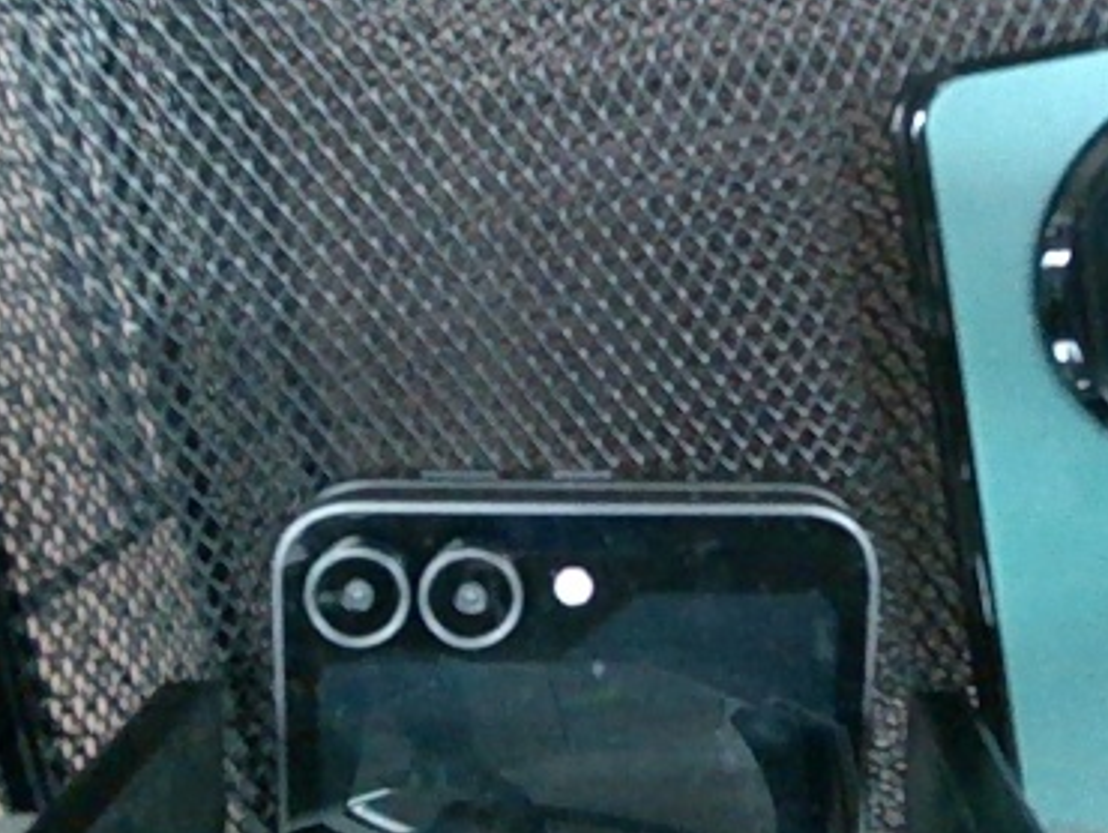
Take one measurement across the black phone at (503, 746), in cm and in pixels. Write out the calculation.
Physical span: about 7.3 cm
Edges: (282, 746), (860, 746)
Apparent span = 860 - 282 = 578 px
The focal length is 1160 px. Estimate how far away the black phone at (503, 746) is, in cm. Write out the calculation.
Distance from the camera = focal length * physical span / apparent span = 1160 * 7.3 / 578 = 14.7 cm
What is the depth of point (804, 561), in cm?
14.3
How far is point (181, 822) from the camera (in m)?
0.14
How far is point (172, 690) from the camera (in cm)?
14.3
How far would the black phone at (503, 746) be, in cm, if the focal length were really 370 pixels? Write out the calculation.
Distance from the camera = focal length * physical span / apparent span = 370 * 7.3 / 578 = 4.7 cm
